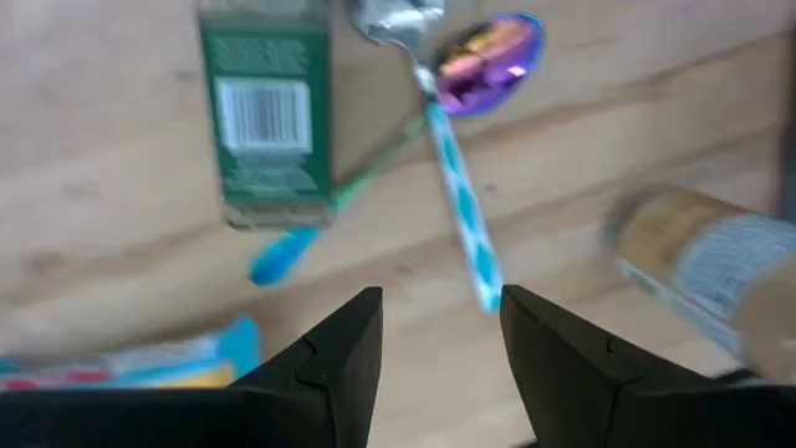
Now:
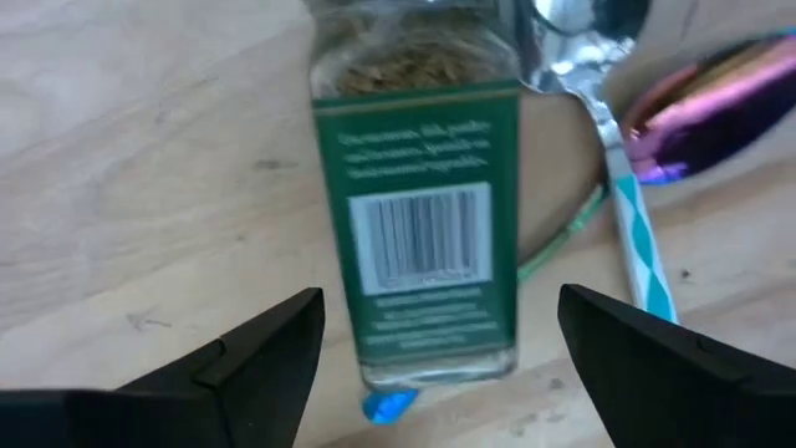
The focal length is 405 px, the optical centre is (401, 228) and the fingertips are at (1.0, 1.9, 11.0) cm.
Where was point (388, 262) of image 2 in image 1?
[244, 128]
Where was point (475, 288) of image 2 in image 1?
[301, 156]
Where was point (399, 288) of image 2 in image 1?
[250, 148]
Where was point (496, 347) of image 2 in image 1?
[319, 201]
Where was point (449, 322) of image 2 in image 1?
[284, 179]
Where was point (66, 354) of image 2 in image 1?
out of view
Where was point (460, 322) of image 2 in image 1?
[292, 180]
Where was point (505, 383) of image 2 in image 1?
[363, 267]
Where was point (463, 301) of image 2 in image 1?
[292, 164]
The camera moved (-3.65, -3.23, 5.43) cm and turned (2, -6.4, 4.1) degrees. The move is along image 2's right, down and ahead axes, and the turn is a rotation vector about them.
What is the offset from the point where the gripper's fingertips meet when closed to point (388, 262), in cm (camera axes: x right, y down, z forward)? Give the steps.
Match in image 1: (244, 128)
Lens distortion: small
Corrected for the turn = (244, 128) rotated by (-2, 6.4, -4.1) degrees = (289, 156)
Shift in y = 156 − 262 = -106 px
Pixels from centre = 156 − 228 = -72 px
Depth = (focal length × move down − pixels from centre × move ahead) / shift = (405 × (-3.23) − (-72) × 5.43) / (-106) = (-1308.15 − (-390.96)) / (-106) = -917.19 / (-106) = 8.7 cm
Right of the camera = (x − centre x) × depth / focal length = (388 − 401) × 8.7 / 405 = -0.3 cm
Down from the camera = (y − centre y) × depth / focal length = (262 − 228) × 8.7 / 405 = 0.7 cm
From the fingertips = (right, down, depth) − fingertips = (-0.3, 0.7, 8.7) − (1.0, 1.9, 11.0) = (-1.3, -1.2, -2.3) cm
Is that point where the fingertips would close? no
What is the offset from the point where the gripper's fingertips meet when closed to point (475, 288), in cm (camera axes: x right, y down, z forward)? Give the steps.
Match in image 1: (301, 156)
Lens distortion: small
Corrected for the turn = (301, 156) rotated by (-2, 6.4, -4.1) degrees = (344, 177)
Shift in x = 344 − 475 = -131 px
Pixels from centre = 344 − 401 = -57 px
Depth = (focal length × move right − pixels from centre × move ahead) / shift = (405 × (-3.65) − (-57) × 5.43) / (-131) = (-1478.25 − (-309.51)) / (-131) = -1168.74 / (-131) = 8.9 cm
Right of the camera = (x − centre x) × depth / focal length = (475 − 401) × 8.9 / 405 = 1.6 cm
Down from the camera = (y − centre y) × depth / focal length = (288 − 228) × 8.9 / 405 = 1.3 cm
From the fingertips = (right, down, depth) − fingertips = (1.6, 1.3, 8.9) − (1.0, 1.9, 11.0) = (0.6, -0.6, -2.1) cm
Is that point where the fingertips would close? maybe
